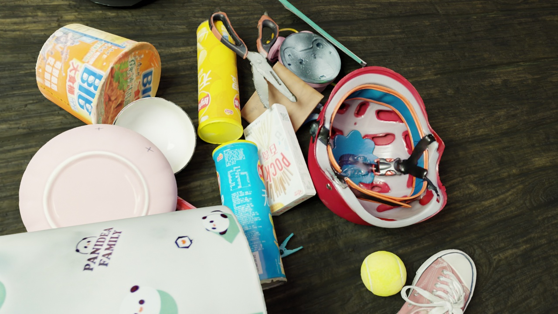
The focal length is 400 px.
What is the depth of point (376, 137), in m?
0.558
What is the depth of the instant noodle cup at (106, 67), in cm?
58.1
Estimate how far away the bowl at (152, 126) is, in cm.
58.6
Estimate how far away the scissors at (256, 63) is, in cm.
66.2
